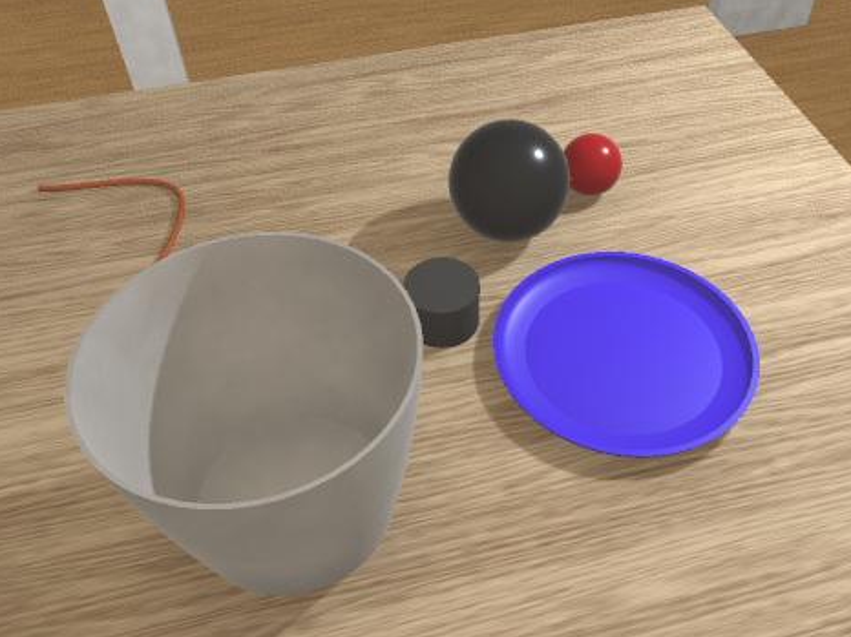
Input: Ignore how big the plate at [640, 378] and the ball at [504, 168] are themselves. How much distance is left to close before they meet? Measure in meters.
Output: 0.020
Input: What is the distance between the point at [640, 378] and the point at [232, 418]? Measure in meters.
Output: 0.213
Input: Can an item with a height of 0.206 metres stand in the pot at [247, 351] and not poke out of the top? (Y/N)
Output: N
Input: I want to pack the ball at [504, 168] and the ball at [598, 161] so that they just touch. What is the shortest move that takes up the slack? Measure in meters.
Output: 0.012
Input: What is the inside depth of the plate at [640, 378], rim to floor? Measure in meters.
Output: 0.008
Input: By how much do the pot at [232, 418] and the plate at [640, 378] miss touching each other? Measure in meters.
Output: 0.067
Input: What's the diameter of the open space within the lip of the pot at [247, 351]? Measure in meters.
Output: 0.130
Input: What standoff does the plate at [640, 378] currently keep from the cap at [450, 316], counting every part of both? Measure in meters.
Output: 0.011
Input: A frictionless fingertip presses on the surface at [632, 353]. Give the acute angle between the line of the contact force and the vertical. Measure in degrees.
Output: 0
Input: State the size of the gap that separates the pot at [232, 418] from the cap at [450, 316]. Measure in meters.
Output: 0.058
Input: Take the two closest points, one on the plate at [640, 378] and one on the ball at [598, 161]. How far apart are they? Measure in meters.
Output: 0.051
